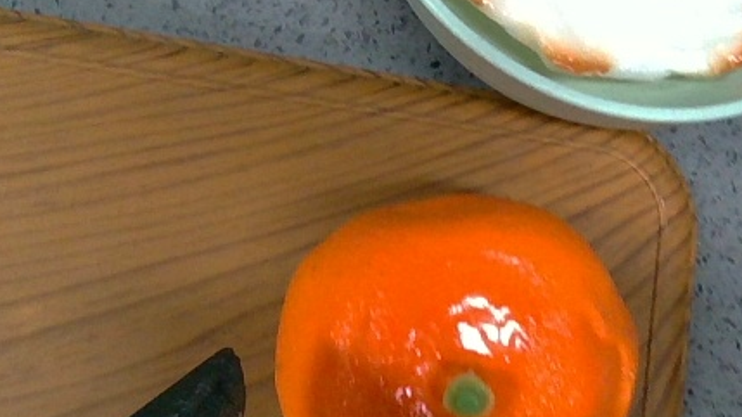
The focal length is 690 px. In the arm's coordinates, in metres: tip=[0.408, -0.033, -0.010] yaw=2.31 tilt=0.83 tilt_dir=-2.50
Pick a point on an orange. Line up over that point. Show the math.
Orange: at (457, 350)
Where the gripper would land: (508, 390)
Offset right in the picture ≈ -0.009 m
Offset up in the picture ≈ 0.006 m
Picture right, in the arm's axes = (cos(yaw), sin(yaw)) = (cos(2.31), sin(2.31)) = (-0.674, 0.739)
Picture up, in the arm's axes = (-sin(yaw), cos(yaw)) = (-0.739, -0.674)
Move = offset right * picture right + offset up * picture up = -0.009 * (-0.674, 0.739) + 0.006 * (-0.739, -0.674) = (0.002, -0.011) m
Goal = tip + move = (0.408, -0.033) + (0.002, -0.011) = (0.410, -0.044) m
Distance to move = sqrt(0.002^2 + (-0.011)^2) = 0.011 m
Lined up before the move (within 0.02 m)? 0.011 < 0.02, so yes
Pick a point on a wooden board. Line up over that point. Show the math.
Wooden board: at (123, 191)
Where the gripper would land: (508, 390)
Offset right in the picture ≈ -0.088 m
Offset up in the picture ≈ 0.050 m
Picture right, in the arm's axes = (cos(yaw), sin(yaw)) = (cos(2.31), sin(2.31)) = (-0.674, 0.739)
Picture up, in the arm's axes = (-sin(yaw), cos(yaw)) = (-0.739, -0.674)
Move = offset right * picture right + offset up * picture up = -0.088 * (-0.674, 0.739) + 0.050 * (-0.739, -0.674) = (0.022, -0.099) m
Goal = tip + move = (0.408, -0.033) + (0.022, -0.099) = (0.430, -0.132) m
Distance to move = sqrt(0.022^2 + (-0.099)^2) = 0.101 m
Lined up before the move (within 0.02 m)? 0.101 >= 0.02, so no
